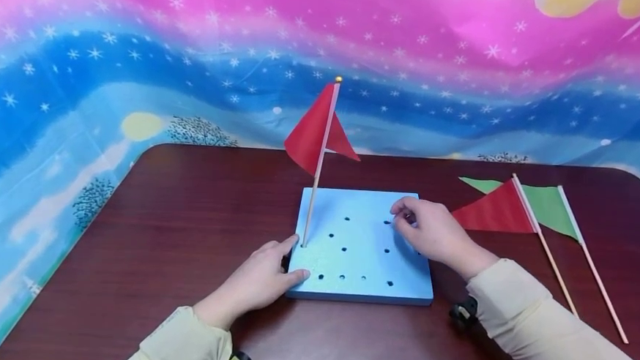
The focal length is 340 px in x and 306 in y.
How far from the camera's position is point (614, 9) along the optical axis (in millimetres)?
371

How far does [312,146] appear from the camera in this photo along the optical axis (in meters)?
0.415

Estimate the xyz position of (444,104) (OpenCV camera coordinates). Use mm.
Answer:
(205, -138, 547)

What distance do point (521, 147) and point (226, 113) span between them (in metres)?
0.578

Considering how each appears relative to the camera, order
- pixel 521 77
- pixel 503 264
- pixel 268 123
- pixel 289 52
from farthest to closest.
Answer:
pixel 268 123, pixel 289 52, pixel 521 77, pixel 503 264

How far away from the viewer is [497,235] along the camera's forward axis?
56.7cm

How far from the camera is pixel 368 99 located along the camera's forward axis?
1.947ft

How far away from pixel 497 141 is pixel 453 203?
0.176m

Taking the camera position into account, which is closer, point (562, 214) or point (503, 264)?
point (503, 264)

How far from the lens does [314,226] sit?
0.549m

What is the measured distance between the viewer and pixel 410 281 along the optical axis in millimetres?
484

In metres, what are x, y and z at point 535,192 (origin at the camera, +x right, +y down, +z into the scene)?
(0.402, 0.026, 0.622)

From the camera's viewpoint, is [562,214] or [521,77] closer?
[521,77]

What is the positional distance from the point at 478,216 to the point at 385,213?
17.4 centimetres

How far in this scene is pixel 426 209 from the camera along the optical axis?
0.456m

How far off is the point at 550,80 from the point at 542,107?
0.121 meters

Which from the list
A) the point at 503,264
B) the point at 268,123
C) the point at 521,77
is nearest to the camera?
the point at 503,264

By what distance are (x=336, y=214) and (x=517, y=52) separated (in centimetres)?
37.0

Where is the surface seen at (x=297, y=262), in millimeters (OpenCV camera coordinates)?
(-31, 131, 504)

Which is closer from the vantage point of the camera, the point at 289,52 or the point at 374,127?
the point at 289,52

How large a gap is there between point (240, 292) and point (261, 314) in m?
0.106

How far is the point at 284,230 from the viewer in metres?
0.582

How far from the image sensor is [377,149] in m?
0.694
